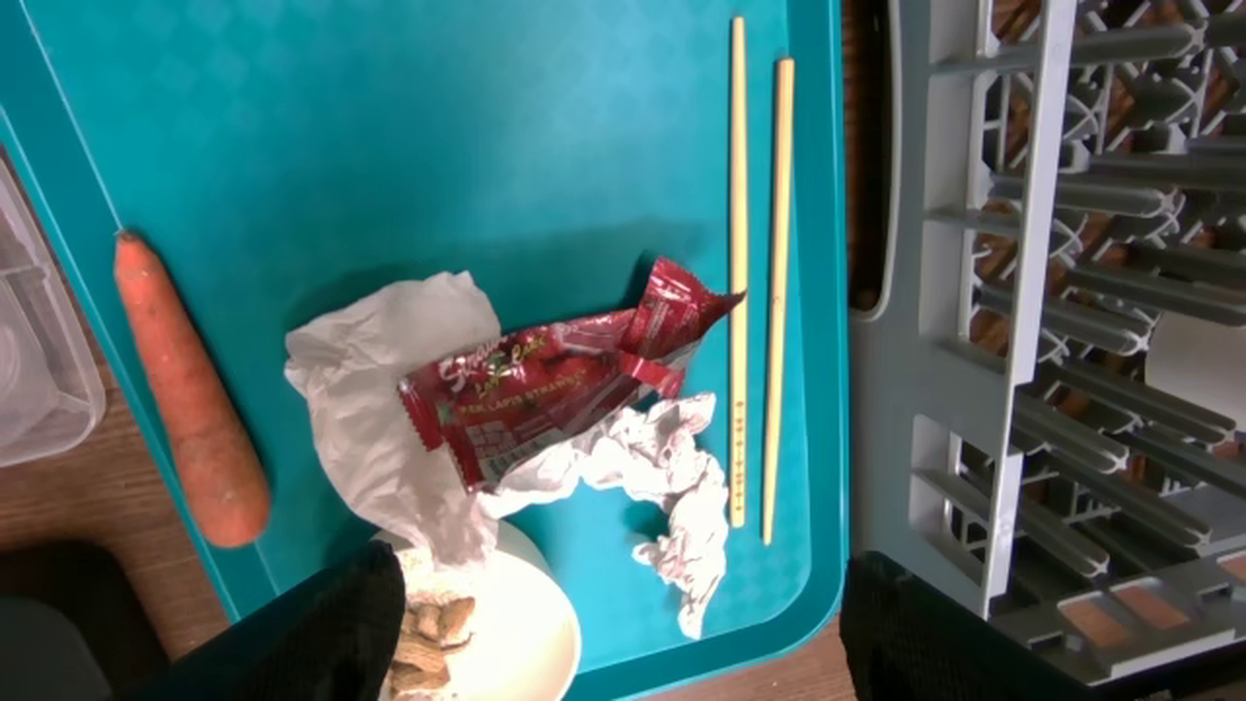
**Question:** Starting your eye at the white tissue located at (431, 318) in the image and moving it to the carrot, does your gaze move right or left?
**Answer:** left

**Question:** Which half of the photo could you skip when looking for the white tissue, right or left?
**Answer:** right

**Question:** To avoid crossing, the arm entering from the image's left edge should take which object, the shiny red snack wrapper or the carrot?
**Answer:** the carrot

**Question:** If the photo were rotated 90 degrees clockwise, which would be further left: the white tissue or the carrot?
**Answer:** the carrot

